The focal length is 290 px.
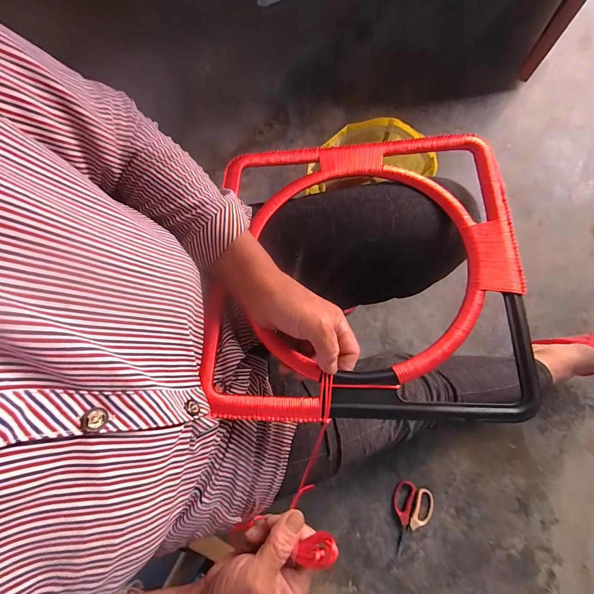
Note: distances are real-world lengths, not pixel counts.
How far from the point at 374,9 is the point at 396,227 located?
93.6 centimetres

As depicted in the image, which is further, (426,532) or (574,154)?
(574,154)

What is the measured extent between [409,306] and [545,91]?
0.828 metres

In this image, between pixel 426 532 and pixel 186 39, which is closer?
pixel 426 532

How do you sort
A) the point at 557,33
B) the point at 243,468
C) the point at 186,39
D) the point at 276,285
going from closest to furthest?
the point at 276,285 → the point at 243,468 → the point at 557,33 → the point at 186,39

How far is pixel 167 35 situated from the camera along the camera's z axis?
3.214 feet

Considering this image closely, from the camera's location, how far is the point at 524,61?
0.837m

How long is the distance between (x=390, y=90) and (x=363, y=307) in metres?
0.725

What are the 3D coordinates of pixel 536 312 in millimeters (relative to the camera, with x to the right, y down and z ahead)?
(612, 41, 737)

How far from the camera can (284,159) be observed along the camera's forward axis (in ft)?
1.279

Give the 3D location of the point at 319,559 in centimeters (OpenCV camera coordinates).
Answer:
(1.9, 22.1, 24.3)

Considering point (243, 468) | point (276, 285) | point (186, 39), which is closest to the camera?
point (276, 285)

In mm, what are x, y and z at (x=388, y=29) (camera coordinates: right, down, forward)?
(289, -849, 912)

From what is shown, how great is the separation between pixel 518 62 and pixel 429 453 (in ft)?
3.673

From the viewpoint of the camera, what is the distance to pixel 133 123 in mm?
271

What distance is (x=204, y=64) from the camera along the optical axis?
93.8 cm

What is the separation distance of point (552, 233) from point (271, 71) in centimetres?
92.7

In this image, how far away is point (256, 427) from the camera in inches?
12.58

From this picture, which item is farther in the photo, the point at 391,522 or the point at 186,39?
the point at 186,39

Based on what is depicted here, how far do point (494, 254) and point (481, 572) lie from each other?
690mm

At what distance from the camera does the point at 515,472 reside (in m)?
0.631

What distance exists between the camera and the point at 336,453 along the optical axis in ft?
1.195

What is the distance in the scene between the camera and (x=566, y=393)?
0.661m
